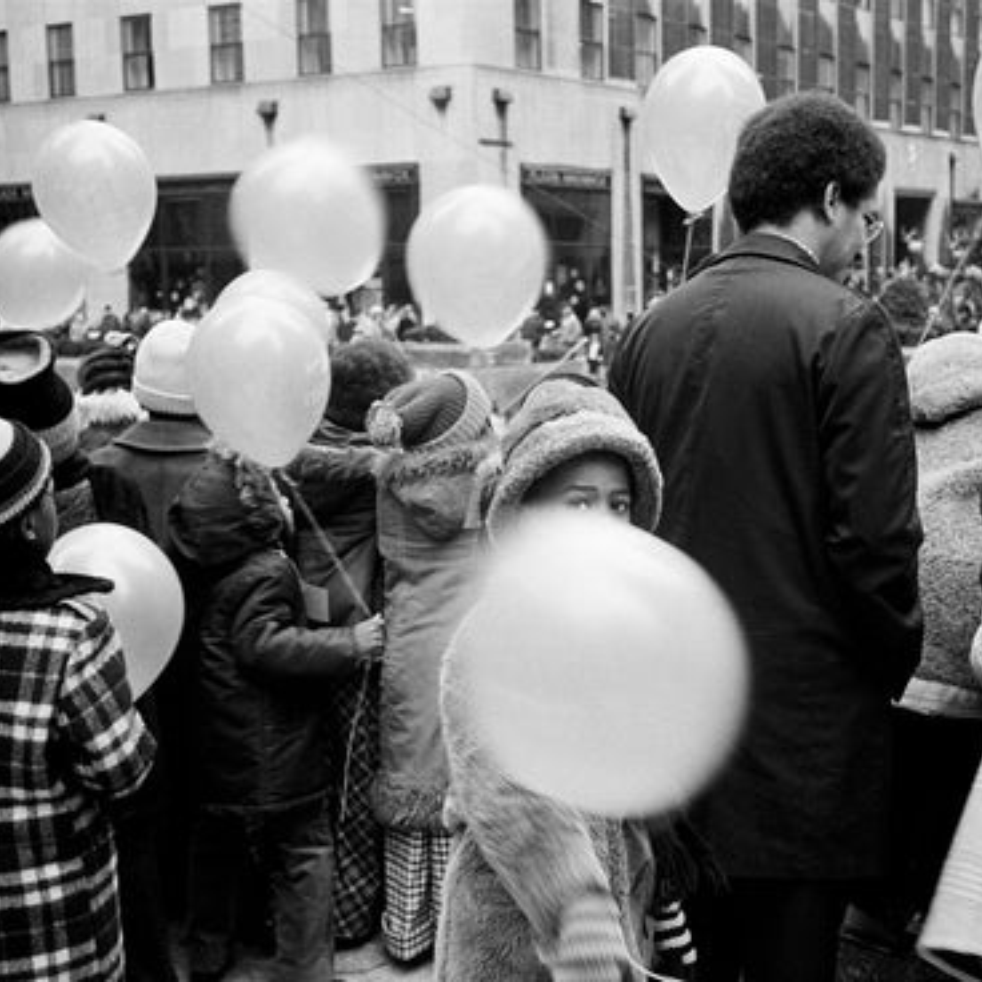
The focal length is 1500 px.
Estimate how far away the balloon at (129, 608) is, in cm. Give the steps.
Edges: (70, 530), (160, 675)
Physical span ≈ 37.6 cm
Span in pixels = √((160 - 70)² + (675 - 530)²) = 171 px
Distance = focal length · physical span / span in pixels = 1500 · 37.6 / 171 = 329.8 cm
